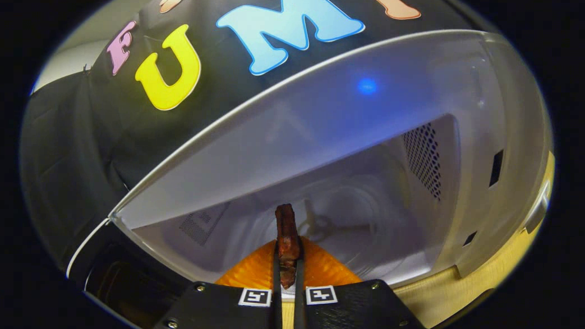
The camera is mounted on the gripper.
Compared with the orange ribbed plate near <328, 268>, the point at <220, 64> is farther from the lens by 32.9 cm.
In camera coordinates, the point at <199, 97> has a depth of 46.7 cm.
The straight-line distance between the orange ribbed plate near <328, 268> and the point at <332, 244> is 12.3 cm.
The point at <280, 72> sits 41.7 cm from the camera.
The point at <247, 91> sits 45.0 cm from the camera.
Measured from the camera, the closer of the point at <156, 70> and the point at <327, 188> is the point at <327, 188>.
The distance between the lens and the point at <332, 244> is 20.0 cm.
